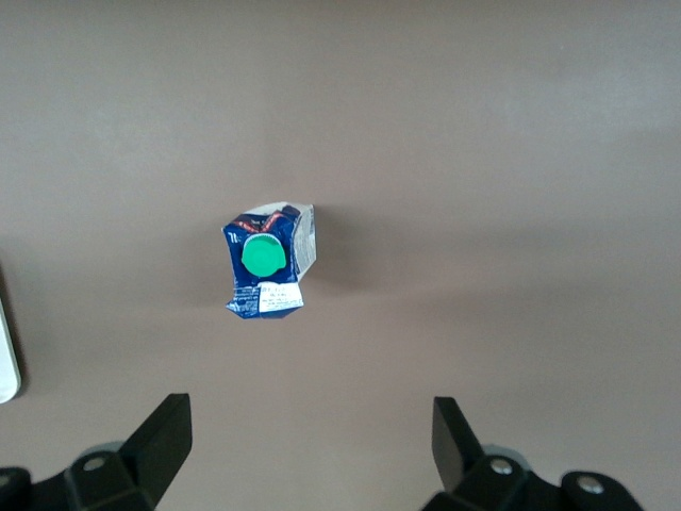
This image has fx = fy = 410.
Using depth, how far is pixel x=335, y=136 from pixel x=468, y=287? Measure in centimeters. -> 25.4 cm
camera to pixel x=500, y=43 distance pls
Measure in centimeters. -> 47.2 cm
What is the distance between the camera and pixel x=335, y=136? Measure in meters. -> 0.492 m
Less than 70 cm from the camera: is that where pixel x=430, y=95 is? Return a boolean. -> true
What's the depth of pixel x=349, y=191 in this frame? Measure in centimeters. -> 50.6 cm
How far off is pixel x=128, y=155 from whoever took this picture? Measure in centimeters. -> 49.4 cm
